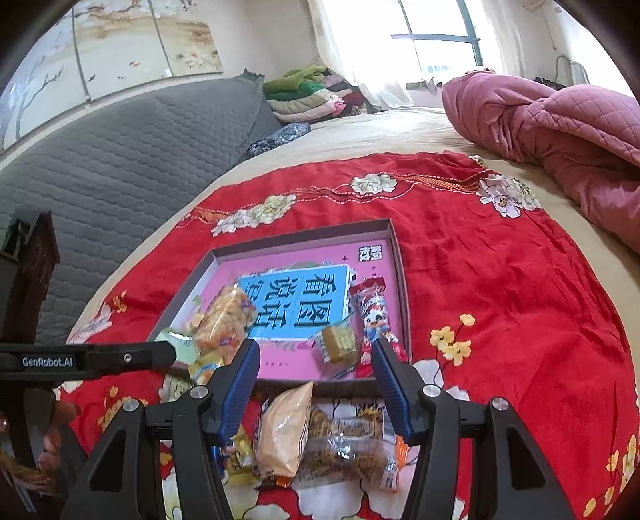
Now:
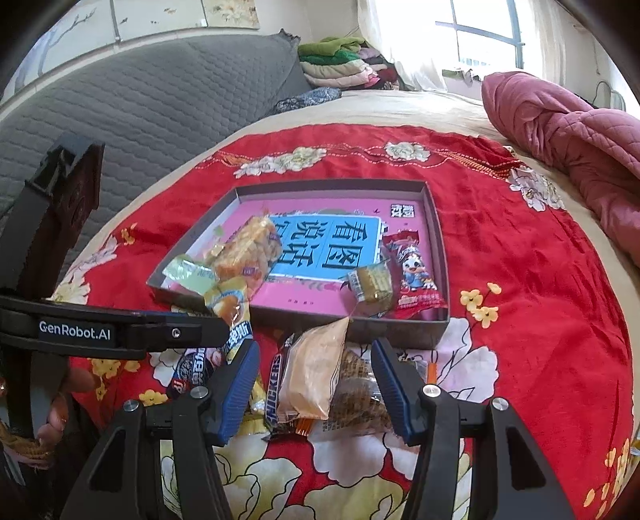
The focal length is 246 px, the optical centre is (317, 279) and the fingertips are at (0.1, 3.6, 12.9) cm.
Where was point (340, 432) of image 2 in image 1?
[318, 481]
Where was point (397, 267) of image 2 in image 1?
[361, 321]
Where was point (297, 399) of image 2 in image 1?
[270, 459]
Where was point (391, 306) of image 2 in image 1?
[357, 362]
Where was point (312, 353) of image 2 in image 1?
[280, 420]
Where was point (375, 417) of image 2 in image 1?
[345, 467]
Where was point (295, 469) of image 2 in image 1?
[284, 512]
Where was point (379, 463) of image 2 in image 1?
[357, 505]
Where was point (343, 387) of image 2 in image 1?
[312, 445]
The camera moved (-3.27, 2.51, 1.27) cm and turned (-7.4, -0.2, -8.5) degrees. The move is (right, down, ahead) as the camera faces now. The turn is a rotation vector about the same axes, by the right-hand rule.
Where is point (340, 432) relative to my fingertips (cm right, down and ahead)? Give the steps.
Match in image 1: (318, 481)
Lens distortion: too large to triangulate
Depth ≈ 12.9 cm
Right of the camera ≈ 1.4 cm
Down from the camera ≈ 9.3 cm
From the fingertips = (right, down, depth) − fingertips = (1.4, 9.3, 12.9) − (0.1, 3.6, 12.9) = (1.3, 5.7, 0.0) cm
Between the fingers? no
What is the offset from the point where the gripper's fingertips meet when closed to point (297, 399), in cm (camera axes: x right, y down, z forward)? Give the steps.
Match in image 1: (270, 459)
Lens distortion: too large to triangulate
Depth ≈ 11.8 cm
Right of the camera ≈ -1.0 cm
Down from the camera ≈ 6.2 cm
From the fingertips = (right, down, depth) − fingertips = (-1.0, 6.2, 11.8) − (0.1, 3.6, 12.9) = (-1.1, 2.6, -1.1) cm
Between the fingers? no
